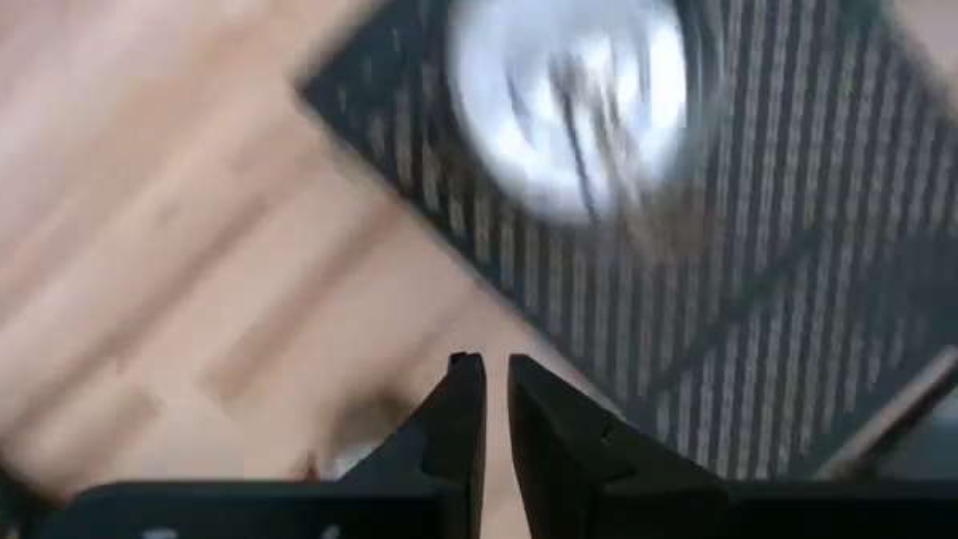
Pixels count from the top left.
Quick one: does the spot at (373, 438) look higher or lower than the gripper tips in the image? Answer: Lower.
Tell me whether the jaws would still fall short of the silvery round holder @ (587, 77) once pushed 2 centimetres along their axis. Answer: yes
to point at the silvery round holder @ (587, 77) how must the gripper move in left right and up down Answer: 2.7 centimetres to the right and 6.3 centimetres up.
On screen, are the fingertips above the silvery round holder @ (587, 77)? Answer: No.
